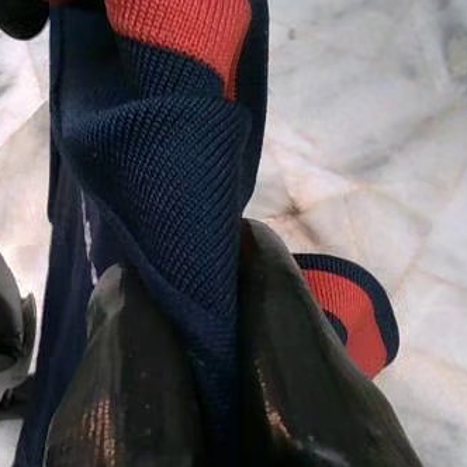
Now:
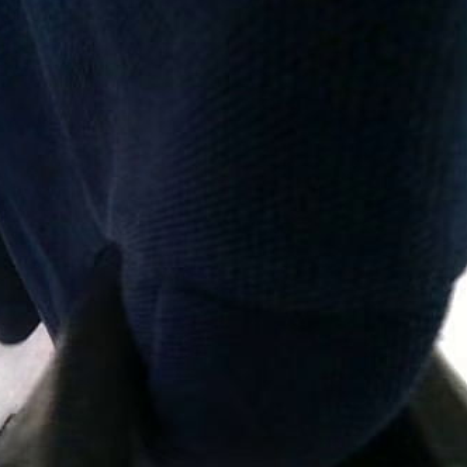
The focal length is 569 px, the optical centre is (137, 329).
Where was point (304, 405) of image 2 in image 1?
on the gripper
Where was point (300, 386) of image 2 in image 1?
on the gripper
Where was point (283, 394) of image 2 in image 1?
on the gripper
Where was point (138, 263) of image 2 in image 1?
on the gripper
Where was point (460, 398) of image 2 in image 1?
on the gripper
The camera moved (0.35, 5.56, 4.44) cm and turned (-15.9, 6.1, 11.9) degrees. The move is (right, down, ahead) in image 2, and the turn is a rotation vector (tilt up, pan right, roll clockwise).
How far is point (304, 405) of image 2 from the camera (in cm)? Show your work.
In image 1: it moves with the camera, so can't triangulate
Estimated depth ≈ 5.8 cm
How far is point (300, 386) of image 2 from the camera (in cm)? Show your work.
In image 1: it moves with the camera, so can't triangulate
Estimated depth ≈ 5.7 cm
